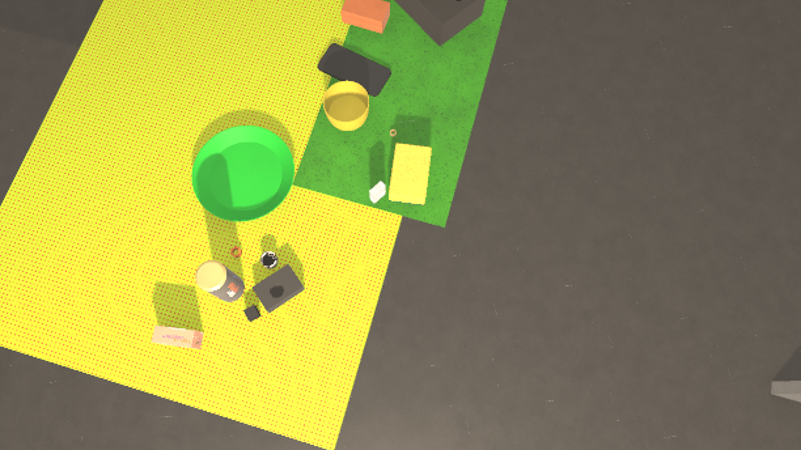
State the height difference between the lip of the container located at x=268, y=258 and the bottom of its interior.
1.7 centimeters
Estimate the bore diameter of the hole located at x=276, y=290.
2.7 centimeters
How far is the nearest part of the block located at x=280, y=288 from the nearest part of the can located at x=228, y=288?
1.9 centimeters
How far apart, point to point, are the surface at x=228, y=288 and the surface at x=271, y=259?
12.5 centimeters
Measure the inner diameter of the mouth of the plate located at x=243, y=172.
20.0 centimeters
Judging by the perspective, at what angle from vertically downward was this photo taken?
16°
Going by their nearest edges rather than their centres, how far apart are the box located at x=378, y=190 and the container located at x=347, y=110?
13.6 centimeters
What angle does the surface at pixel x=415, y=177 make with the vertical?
90°
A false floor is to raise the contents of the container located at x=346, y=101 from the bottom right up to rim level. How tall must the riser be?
4.9 centimeters
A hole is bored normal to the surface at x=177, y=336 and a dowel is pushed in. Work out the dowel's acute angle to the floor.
89°
